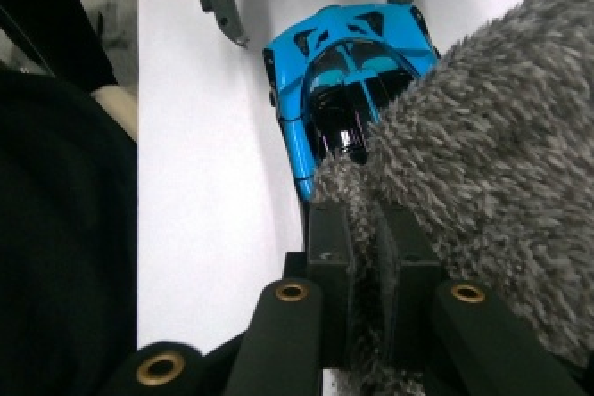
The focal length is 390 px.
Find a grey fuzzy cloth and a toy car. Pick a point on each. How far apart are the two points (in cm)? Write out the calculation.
Grey fuzzy cloth: at (534, 147), depth ≈ 9.9 cm
Toy car: at (346, 57), depth ≈ 14.9 cm
Gap across the image ≈ 6.1 cm
Depth gap = 14.9 − 9.9 = 5.0 cm
Distance = √(gap across the image² + depth gap²) = √(6.1² + 5.0²) = 7.9 cm
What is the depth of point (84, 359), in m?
0.218
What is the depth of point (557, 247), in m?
0.090
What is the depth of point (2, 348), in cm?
20.0
